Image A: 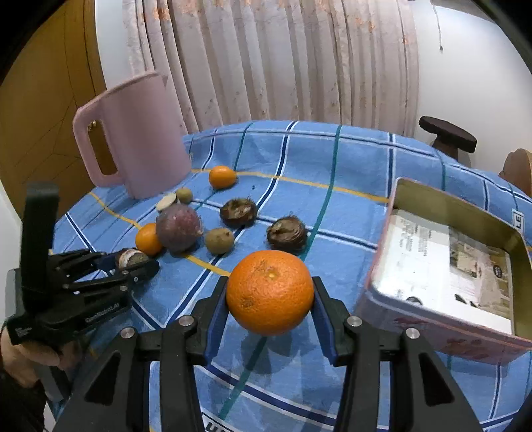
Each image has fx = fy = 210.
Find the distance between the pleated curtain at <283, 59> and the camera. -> It's 80.9 cm away.
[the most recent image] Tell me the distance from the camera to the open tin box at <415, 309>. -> Looks like 9.0 cm.
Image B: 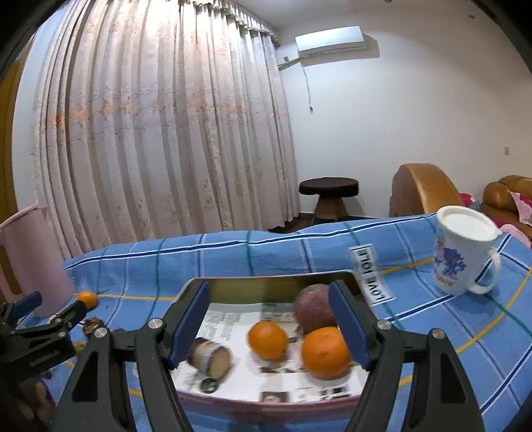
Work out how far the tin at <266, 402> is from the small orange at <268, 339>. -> It's about 5.9 cm.
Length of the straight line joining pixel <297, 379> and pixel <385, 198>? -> About 241.5 cm, straight-line.
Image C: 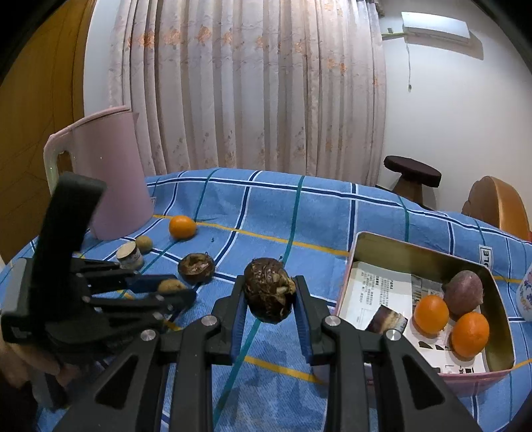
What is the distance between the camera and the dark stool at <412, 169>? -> It's 138.3 cm away.
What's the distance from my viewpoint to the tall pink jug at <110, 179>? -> The camera is 24.1 cm from the tall pink jug at <110, 179>.
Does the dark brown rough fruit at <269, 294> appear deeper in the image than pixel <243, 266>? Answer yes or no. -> no
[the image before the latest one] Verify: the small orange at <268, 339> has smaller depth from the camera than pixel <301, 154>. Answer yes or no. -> yes
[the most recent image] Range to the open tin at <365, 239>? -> About 20.7 cm from the camera.
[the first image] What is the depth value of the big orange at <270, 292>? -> 9.2 cm or so.
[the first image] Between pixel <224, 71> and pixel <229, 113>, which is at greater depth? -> pixel <229, 113>
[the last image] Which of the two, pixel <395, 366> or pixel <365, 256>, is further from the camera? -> Pixel <365, 256>.
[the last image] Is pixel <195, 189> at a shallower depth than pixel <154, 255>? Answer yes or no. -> no
